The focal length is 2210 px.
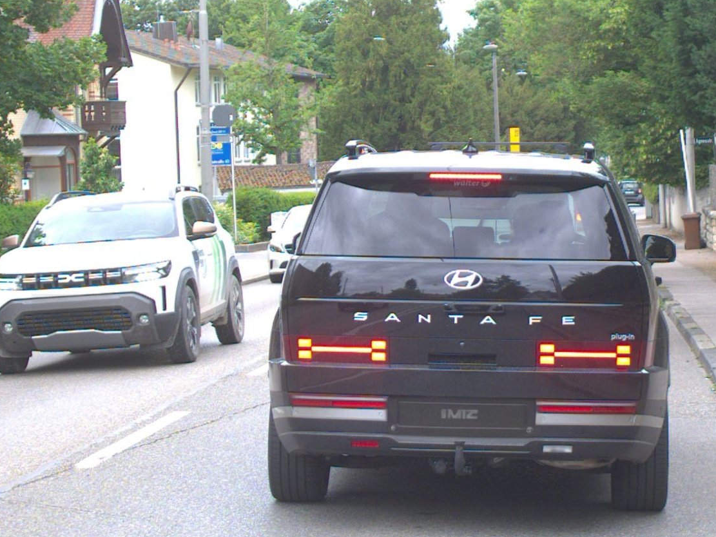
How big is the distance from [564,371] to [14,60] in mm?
32220

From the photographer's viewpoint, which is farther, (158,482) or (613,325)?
(158,482)

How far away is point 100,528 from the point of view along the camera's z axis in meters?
10.0

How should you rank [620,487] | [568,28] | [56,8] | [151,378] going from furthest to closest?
[568,28], [56,8], [151,378], [620,487]

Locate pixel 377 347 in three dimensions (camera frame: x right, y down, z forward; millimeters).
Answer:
(86, 338, 9565)

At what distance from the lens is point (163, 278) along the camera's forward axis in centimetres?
1990

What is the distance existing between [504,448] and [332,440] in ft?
2.47

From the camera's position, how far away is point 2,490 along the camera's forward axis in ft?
37.2

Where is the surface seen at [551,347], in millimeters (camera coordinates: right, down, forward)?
(828, 338, 9482)

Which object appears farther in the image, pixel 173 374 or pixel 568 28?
pixel 568 28

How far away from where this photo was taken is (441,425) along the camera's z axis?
952cm

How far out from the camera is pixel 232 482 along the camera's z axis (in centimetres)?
1173

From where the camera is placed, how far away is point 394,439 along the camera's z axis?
9.53 m

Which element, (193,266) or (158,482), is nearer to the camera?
(158,482)

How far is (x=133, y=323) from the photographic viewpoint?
19.8 metres

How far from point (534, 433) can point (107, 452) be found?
4.01m

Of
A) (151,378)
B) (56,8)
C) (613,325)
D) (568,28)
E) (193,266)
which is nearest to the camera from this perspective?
(613,325)

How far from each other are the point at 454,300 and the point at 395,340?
356 millimetres

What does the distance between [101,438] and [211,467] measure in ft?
4.78

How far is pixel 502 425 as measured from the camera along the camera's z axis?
378 inches

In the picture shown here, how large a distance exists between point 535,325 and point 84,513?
2.50 metres

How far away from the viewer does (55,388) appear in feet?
59.8

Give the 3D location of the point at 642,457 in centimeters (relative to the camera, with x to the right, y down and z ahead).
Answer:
(122, 81, 952)
